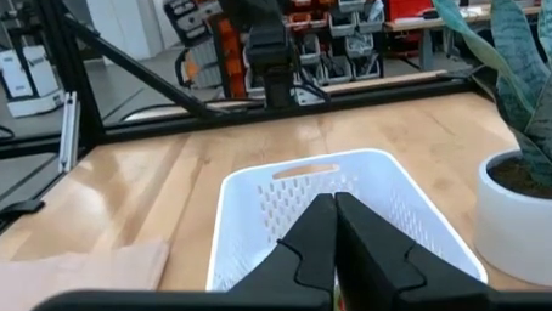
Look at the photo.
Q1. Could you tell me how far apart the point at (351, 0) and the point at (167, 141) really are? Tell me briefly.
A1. Roughly 163 cm.

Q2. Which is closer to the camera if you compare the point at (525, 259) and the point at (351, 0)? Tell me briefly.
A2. The point at (525, 259), I think.

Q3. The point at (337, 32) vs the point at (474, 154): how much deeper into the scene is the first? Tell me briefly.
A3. I'd say 159 cm.

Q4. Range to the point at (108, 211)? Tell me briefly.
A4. That's 50 cm.

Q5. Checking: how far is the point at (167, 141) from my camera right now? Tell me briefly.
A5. I'd say 71 cm.

